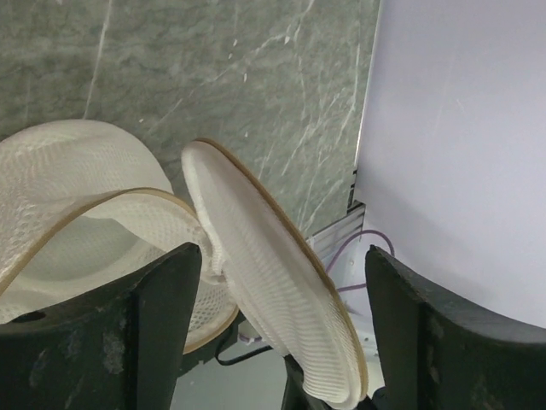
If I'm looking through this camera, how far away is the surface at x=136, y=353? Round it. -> About 0.09 meters.
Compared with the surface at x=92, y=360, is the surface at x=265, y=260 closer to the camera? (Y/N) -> N.
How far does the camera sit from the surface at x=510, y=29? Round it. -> About 0.47 meters.
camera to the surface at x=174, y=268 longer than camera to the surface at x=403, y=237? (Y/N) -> N.
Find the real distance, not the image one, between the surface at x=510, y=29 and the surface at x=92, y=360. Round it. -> About 0.60 meters.
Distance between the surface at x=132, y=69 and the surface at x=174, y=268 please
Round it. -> About 0.27 meters.
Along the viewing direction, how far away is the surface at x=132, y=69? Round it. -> About 0.33 meters.
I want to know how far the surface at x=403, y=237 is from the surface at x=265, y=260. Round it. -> About 0.59 meters.
